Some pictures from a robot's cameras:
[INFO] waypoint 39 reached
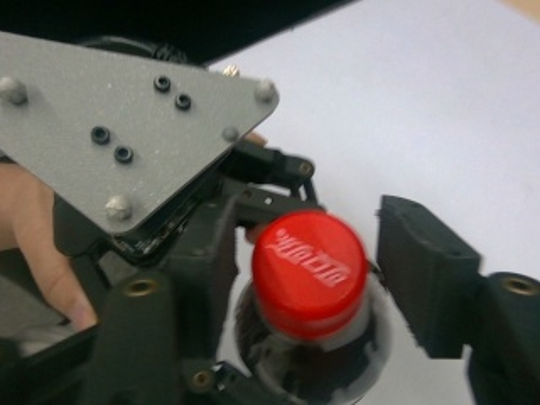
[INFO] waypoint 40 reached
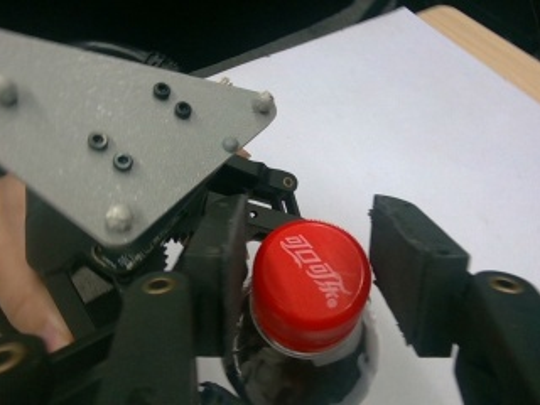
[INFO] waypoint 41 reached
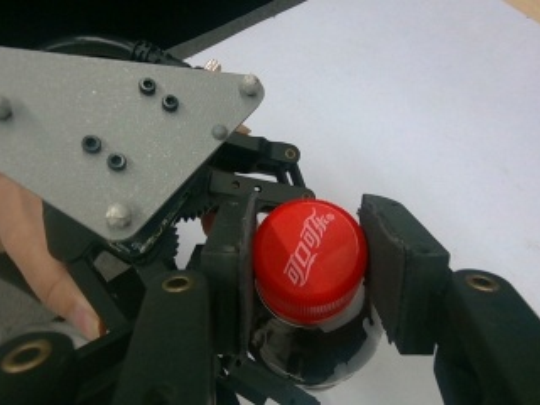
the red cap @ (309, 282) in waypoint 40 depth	0.085 metres
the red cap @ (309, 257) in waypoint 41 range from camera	0.086 metres
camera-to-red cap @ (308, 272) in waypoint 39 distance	0.086 metres
